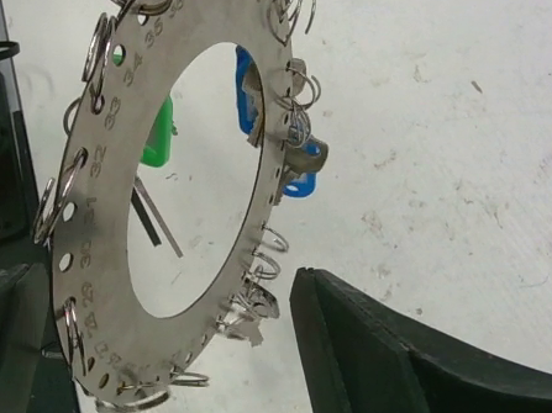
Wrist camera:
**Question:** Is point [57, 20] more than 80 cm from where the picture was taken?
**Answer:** no

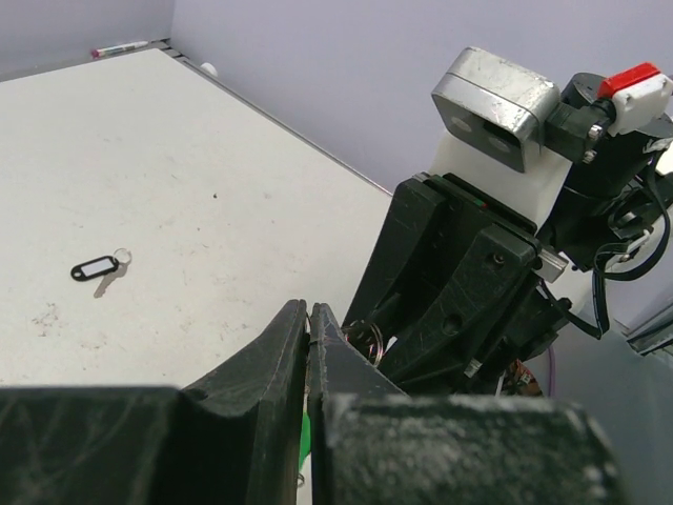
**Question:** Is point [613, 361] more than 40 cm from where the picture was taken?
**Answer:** yes

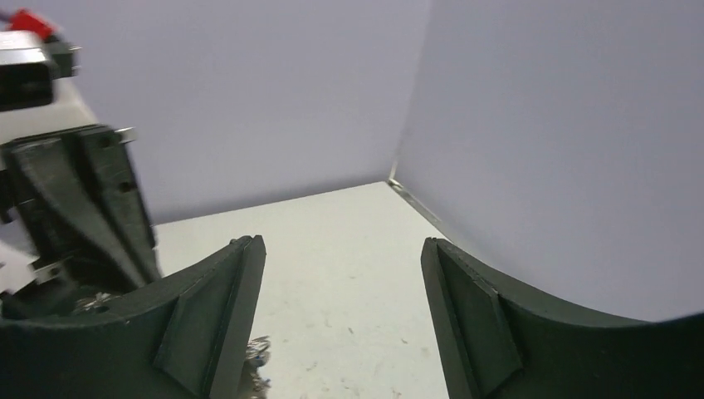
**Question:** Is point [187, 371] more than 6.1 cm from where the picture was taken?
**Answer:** yes

